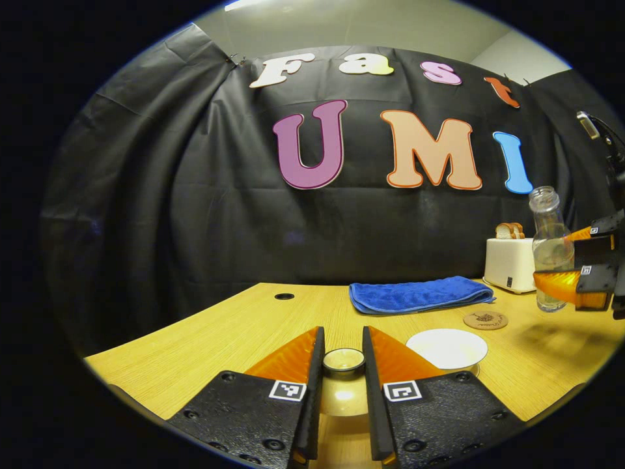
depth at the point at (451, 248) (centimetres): 54.2
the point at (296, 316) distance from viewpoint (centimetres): 40.8
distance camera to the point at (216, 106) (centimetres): 61.7
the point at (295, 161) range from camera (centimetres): 62.8
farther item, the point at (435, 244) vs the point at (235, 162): point at (235, 162)
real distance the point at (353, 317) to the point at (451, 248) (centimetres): 41.0
